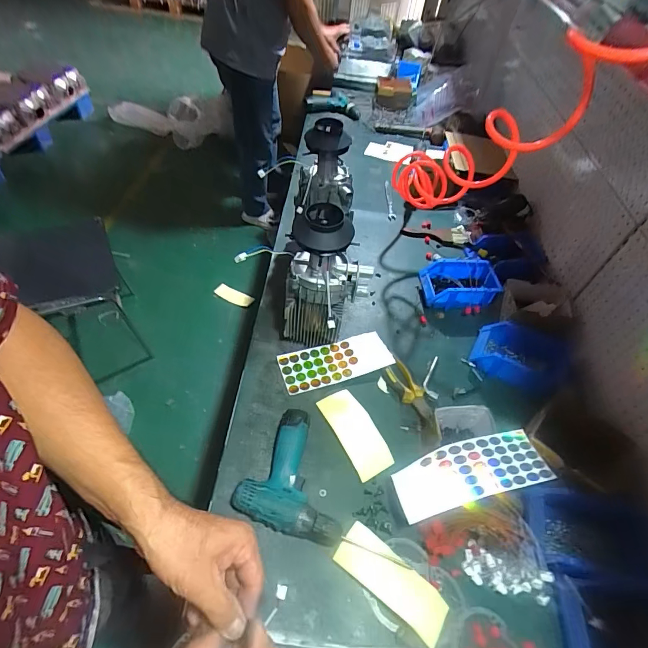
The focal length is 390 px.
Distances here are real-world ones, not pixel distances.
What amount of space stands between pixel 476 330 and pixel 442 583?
563 millimetres

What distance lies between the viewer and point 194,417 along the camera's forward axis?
151.3cm

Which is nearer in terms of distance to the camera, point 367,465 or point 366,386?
point 367,465

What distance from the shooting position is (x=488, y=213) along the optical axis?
118.5cm

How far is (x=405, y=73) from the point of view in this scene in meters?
1.679

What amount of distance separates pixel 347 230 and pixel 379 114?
120.0 cm

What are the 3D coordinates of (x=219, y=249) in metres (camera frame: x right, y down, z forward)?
(-0.511, -0.364, 1.922)

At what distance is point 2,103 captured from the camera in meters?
2.005

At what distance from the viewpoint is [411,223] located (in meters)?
1.271

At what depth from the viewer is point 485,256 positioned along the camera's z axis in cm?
110.8

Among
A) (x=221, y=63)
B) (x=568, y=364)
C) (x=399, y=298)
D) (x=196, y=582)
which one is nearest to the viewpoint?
(x=196, y=582)

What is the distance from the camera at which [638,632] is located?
0.571 metres

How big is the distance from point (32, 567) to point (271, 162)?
1.755 meters

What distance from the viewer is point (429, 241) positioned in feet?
3.897

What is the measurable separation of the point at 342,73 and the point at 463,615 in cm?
182.4

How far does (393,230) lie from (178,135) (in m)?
1.747

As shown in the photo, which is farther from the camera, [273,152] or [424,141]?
[273,152]

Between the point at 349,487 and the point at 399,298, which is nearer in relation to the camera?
the point at 349,487

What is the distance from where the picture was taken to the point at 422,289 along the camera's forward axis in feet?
3.468

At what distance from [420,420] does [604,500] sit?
1.094 feet

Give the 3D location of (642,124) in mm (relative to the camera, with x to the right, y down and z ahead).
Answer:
(860, -539, 1060)

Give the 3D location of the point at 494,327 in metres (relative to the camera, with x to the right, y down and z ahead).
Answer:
(0.405, 0.009, 0.933)

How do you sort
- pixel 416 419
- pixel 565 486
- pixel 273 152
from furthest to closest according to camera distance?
pixel 273 152
pixel 416 419
pixel 565 486
